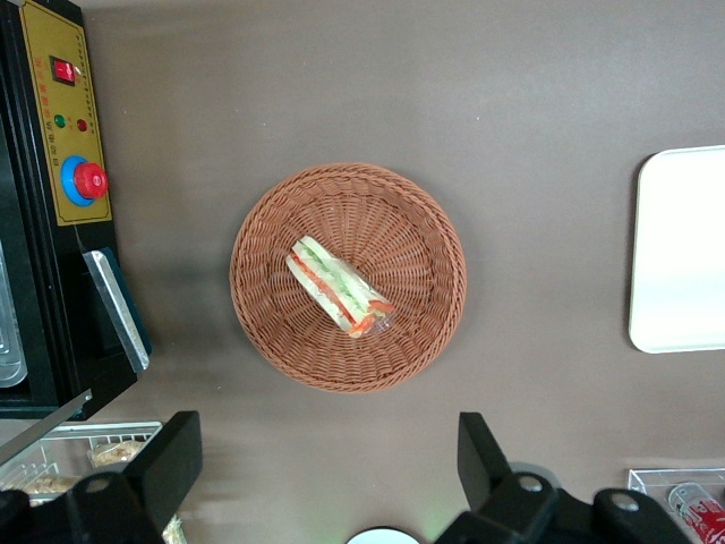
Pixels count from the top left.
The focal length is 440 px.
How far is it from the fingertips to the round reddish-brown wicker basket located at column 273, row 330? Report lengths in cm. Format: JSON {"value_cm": 43.9}
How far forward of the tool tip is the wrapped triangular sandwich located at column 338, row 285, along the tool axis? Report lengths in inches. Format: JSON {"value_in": 13.5}
